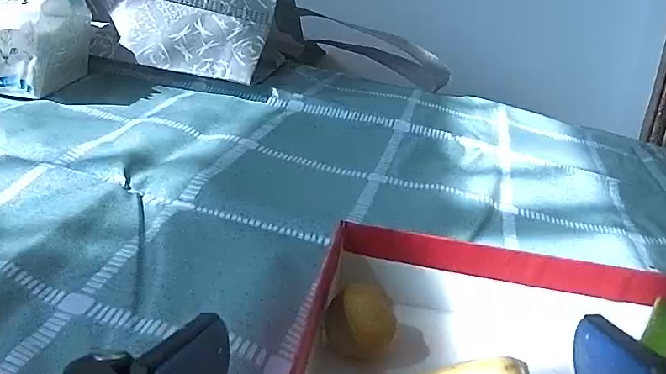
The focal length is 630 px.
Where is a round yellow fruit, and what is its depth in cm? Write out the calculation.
Location: (359, 320)
Edge pixels: (360, 283), (360, 359)
Apparent size = 359 - 283 = 76 px
Physical size ~ 2.9 cm
Distance = focal length * physical size / apparent size = 630 * 2.9 / 76 = 24.0 cm
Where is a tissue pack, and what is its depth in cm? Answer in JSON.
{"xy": [23, 44], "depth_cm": 39.8}
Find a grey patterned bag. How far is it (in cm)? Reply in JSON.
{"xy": [181, 2], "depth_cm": 52.0}
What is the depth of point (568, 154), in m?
0.555
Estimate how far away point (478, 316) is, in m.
0.272
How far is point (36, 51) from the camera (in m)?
0.405
